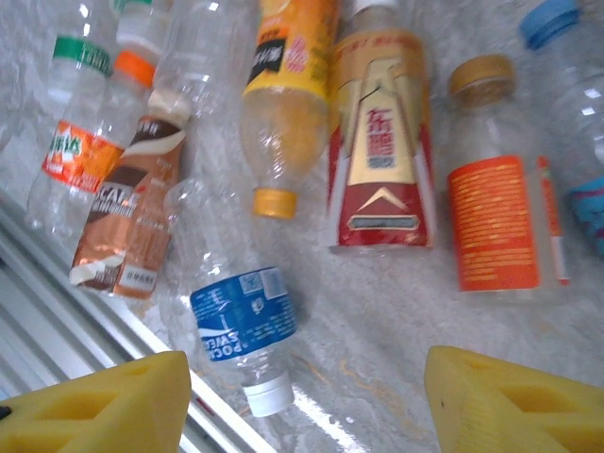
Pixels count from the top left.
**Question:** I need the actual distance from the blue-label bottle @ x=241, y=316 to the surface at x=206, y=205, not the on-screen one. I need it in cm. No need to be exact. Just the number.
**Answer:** 12

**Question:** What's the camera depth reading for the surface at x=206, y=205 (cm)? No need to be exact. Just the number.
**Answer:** 30

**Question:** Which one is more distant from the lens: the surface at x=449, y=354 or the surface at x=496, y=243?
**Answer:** surface at x=496, y=243

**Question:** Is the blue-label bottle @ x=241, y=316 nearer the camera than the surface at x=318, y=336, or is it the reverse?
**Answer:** blue-label bottle @ x=241, y=316

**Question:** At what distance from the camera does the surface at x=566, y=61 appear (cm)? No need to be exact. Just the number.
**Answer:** 24

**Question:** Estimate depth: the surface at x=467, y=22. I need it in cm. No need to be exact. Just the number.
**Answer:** 28

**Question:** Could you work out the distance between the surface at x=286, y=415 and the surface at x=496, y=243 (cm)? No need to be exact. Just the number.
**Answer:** 19

